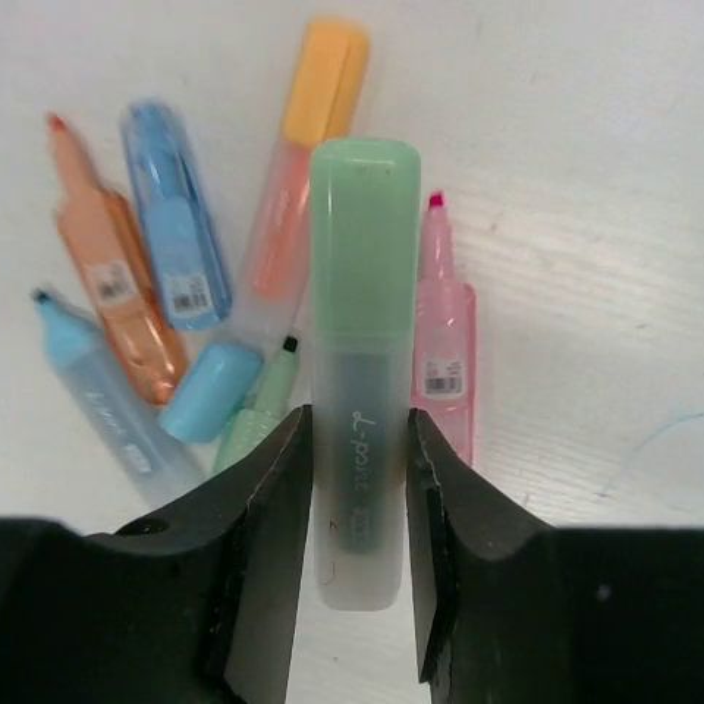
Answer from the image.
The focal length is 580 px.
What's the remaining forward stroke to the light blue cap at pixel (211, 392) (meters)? Approximately 0.044 meters.
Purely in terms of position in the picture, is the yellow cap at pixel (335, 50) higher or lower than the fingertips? Higher.
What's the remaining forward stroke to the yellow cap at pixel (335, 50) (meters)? Approximately 0.127 meters.
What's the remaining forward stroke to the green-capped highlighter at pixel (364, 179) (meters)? Approximately 0.029 meters.
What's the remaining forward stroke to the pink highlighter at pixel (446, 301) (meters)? Approximately 0.068 meters.
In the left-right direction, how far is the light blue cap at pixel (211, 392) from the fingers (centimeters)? Left 5.9 centimeters.
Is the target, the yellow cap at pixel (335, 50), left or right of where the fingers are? Left.
